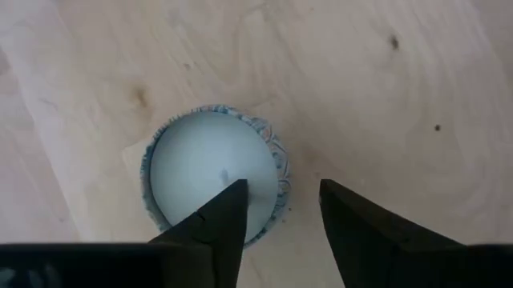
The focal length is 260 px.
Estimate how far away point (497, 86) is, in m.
0.112
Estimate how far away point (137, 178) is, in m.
0.143
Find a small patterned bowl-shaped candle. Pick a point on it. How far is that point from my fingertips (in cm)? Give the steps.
Where the fingertips would meet: pixel (282, 189), depth ~ 10.9 cm
Small patterned bowl-shaped candle: pixel (212, 171), depth ~ 10.2 cm
Ahead = object depth - fingertip depth = 10.2 - 10.9 = -0.7 cm
Right of the fingertips ~ -2.8 cm
Down from the fingertips ~ -0.8 cm
Distance = sqrt(ahead**2 + right**2 + down**2) = sqrt((-0.7)**2 + (-2.8)**2 + (-0.8)**2) = 3.0 cm
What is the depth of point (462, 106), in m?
0.114
